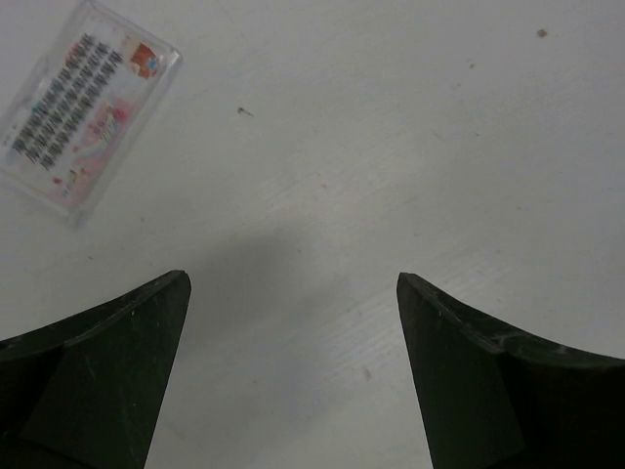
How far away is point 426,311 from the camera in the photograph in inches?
4.52

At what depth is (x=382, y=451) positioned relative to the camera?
239 millimetres

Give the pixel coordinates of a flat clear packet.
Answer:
[82,113]

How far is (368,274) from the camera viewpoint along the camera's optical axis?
240 mm

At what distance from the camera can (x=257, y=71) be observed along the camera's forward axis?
23.6 cm

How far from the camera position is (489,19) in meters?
0.251

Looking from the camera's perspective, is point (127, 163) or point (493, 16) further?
point (493, 16)

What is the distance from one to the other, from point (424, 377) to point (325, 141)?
0.529ft

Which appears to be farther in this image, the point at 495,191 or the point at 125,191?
the point at 495,191

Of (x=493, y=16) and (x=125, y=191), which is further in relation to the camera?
(x=493, y=16)

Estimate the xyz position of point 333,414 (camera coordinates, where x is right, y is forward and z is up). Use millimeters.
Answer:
(18, 236, -109)

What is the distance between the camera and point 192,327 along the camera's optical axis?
0.753 ft

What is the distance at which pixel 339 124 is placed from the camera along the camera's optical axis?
24.0 cm

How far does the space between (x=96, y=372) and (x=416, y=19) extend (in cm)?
26.4

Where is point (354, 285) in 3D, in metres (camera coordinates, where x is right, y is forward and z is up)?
(0.031, 0.239, -0.030)

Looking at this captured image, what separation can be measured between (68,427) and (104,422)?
15mm

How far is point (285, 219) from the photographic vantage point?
23.6cm

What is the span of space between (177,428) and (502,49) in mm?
317
